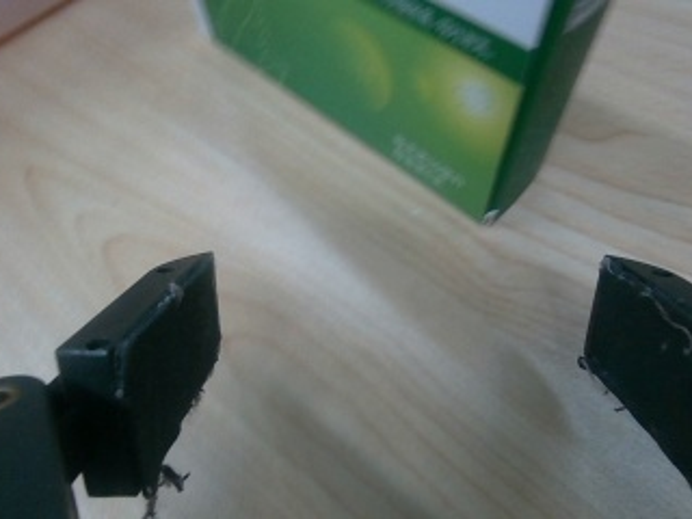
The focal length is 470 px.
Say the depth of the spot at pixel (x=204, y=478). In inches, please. 4.2 in
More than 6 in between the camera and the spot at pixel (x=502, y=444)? No
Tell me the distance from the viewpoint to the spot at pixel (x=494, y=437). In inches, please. 4.2 in
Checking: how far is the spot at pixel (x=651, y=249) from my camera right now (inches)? 5.0 in
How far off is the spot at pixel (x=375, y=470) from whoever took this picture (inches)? 4.1 in
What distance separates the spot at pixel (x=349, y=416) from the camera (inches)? 4.4 in
